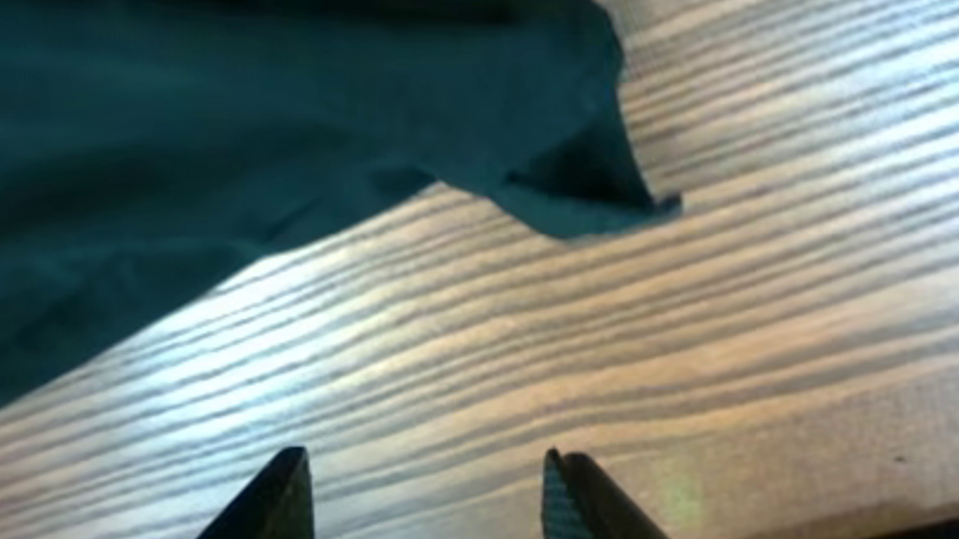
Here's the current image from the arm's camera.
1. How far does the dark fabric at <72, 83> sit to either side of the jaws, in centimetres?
Left 9.7 cm
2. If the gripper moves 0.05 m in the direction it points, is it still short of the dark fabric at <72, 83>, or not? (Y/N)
Y
